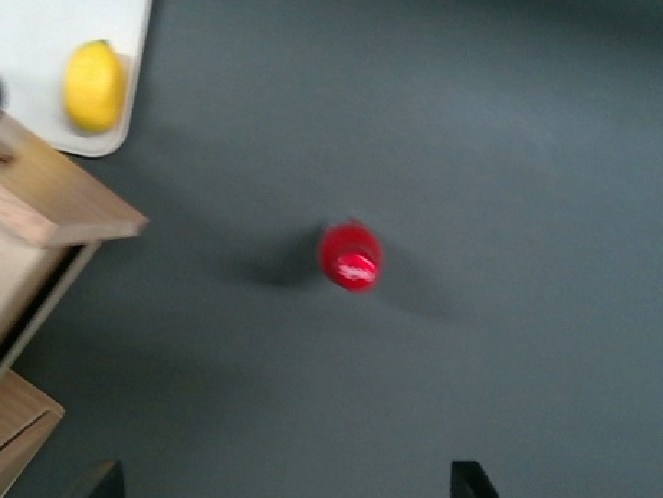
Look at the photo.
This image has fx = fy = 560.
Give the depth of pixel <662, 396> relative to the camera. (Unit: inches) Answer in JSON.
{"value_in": 24.1}

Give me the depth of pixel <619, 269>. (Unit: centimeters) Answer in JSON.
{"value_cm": 59.2}

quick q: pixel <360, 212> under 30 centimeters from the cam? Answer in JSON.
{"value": false}

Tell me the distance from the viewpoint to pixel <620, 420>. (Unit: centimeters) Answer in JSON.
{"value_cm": 61.4}

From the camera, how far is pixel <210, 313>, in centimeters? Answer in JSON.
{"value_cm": 58.0}

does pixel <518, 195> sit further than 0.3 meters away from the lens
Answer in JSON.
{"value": true}

